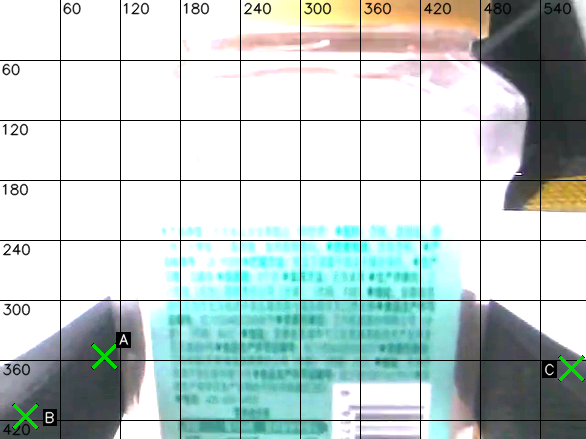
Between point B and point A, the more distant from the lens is point A.
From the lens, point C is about 7.9 cm away.
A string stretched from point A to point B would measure 2.8 cm.
